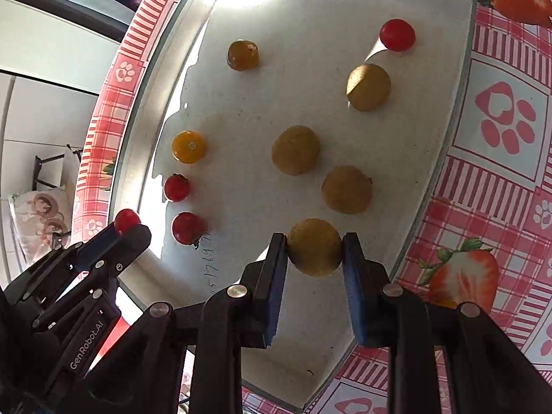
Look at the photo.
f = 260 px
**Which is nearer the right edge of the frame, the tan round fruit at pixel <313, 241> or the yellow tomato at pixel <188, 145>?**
The tan round fruit

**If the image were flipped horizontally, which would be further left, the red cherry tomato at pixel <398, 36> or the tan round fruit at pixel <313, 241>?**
The red cherry tomato

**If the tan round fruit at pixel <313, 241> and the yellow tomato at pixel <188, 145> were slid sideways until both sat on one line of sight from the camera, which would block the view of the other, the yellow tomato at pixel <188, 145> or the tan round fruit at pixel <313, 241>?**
The tan round fruit

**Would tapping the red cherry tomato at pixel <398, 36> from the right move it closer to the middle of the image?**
Yes

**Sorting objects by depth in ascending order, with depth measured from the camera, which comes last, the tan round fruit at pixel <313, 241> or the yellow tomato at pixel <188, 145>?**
The yellow tomato

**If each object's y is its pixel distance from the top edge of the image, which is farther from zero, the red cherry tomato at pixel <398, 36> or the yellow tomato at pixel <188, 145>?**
The yellow tomato

